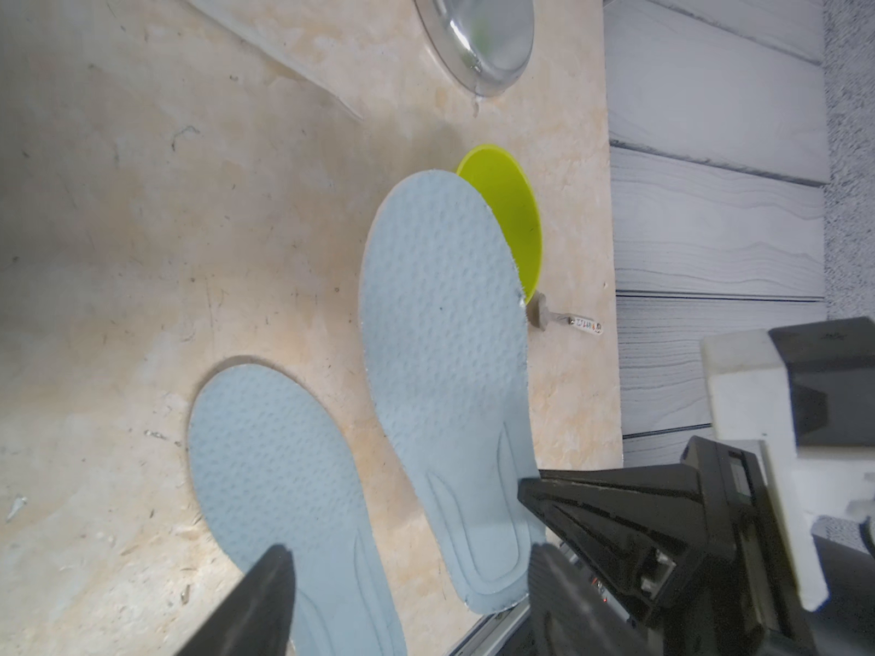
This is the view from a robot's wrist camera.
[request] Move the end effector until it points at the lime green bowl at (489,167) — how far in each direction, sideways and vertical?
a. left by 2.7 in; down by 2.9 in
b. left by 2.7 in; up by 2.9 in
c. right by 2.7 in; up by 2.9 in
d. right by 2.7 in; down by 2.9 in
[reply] c
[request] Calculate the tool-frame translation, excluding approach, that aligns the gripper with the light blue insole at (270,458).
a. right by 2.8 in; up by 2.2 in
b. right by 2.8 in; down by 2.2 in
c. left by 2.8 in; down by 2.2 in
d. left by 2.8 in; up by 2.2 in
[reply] c
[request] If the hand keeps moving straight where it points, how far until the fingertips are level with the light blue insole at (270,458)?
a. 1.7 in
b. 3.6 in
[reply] b
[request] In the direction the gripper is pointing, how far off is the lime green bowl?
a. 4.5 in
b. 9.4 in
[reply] b
